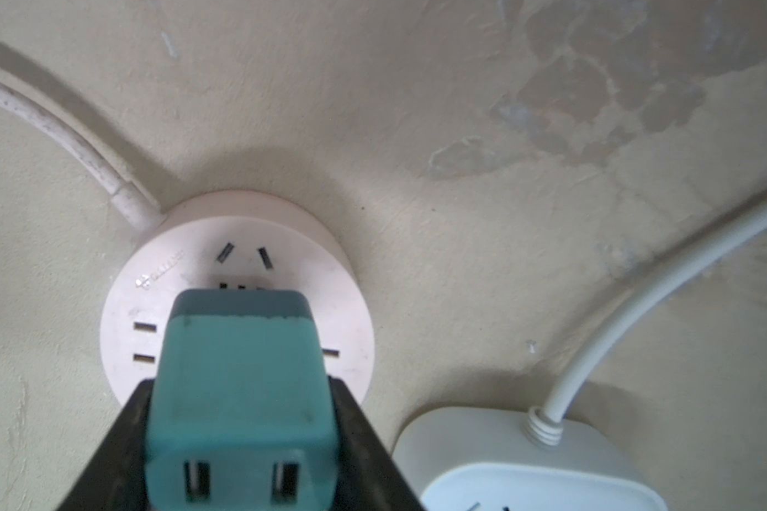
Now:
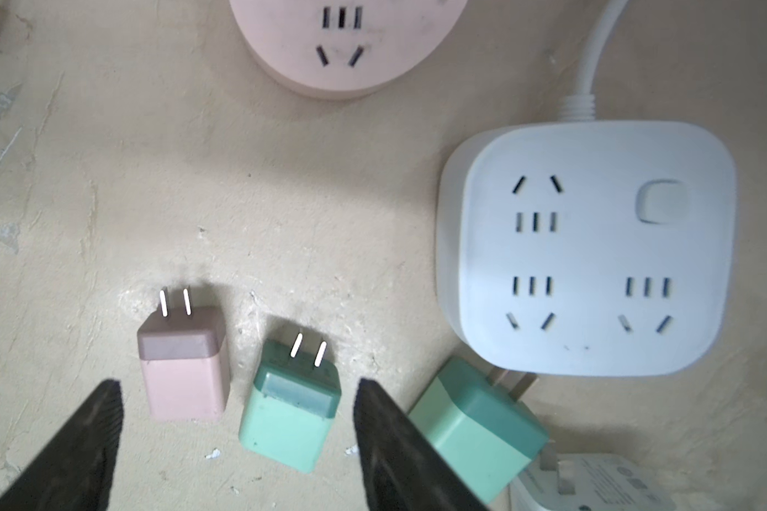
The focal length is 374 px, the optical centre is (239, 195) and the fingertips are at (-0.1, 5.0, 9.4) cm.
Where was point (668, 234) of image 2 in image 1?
out of view
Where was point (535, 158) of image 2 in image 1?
[492, 491]
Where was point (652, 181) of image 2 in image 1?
out of view
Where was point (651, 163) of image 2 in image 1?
out of view
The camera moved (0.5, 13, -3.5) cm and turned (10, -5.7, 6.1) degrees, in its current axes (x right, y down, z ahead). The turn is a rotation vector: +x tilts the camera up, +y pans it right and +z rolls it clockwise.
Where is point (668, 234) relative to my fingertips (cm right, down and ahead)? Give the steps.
Match in image 1: out of view, so can't triangulate
Depth by eye ≈ 14.4 cm
Right of the camera = (x − centre x) × depth ÷ focal length = (668 − 239) × 14.4 ÷ 374 = 16.5 cm
Down from the camera = (y − centre y) × depth ÷ focal length = (234 − 195) × 14.4 ÷ 374 = 1.5 cm
Offset = (right, down, depth) − fingertips = (16.5, 1.5, 14.4) − (-0.1, 5.0, 9.4) = (16.6, -3.5, 5.0) cm
Is that point where the fingertips would close? no
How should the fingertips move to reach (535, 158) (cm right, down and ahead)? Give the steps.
Match in image 1: (492, 491)
Lens distortion: small
Without the rotation = (492, 491) rotated by (-10, 5.7, -6.1) degrees = (649, 611)
Disparity in y = 611 − 158 = 453 px
Pixels from centre = 611 − 195 = 416 px
Depth = (focal length × move down − pixels from centre × move ahead) ÷ disparity = (374 × 13 − 416 × (-3.5)) ÷ 453 = (4862 − (-1456)) ÷ 453 = 6318 ÷ 453 = 13.9 cm
Right of the camera = (x − centre x) × depth ÷ focal length = (535 − 239) × 13.9 ÷ 374 = 11.0 cm
Down from the camera = (y − centre y) × depth ÷ focal length = (158 − 195) × 13.9 ÷ 374 = -1.4 cm
Offset = (right, down, depth) − fingertips = (11.0, -1.4, 13.9) − (-0.1, 5.0, 9.4) = (11.1, -6.4, 4.5) cm
Is that point where the fingertips would close? no
